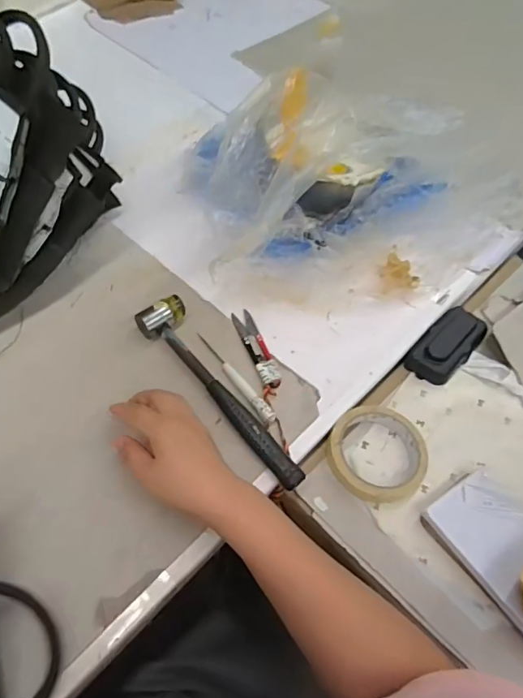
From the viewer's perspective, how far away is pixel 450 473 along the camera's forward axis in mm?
509

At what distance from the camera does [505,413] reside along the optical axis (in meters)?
0.556

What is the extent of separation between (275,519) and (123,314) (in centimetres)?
29.1

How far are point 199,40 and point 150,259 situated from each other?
49.2 centimetres

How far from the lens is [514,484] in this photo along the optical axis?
0.510m

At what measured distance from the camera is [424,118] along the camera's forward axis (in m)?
0.496

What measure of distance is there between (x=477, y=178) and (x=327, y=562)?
0.461 meters

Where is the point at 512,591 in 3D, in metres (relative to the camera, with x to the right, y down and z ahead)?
(0.211, 0.205, 0.420)

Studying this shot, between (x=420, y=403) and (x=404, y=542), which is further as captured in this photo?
(x=420, y=403)

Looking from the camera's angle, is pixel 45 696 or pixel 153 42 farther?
pixel 153 42

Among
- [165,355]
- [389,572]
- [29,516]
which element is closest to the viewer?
[29,516]

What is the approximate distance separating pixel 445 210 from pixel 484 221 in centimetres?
5.4

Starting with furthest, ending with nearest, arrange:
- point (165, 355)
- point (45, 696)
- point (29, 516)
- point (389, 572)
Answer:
1. point (165, 355)
2. point (389, 572)
3. point (29, 516)
4. point (45, 696)

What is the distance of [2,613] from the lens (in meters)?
0.337

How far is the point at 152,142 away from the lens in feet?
2.292

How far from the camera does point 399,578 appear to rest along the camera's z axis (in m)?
0.443

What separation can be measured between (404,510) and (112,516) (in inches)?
10.89

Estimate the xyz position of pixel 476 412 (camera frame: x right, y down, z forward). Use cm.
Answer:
(23.0, 7.1, 55.0)

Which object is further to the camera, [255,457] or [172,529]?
[255,457]

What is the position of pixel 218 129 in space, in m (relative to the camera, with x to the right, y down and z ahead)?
(-0.054, -0.263, 0.615)

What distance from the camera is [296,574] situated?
0.354 metres

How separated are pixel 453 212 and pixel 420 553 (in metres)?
0.414

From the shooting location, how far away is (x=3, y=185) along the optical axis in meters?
0.464
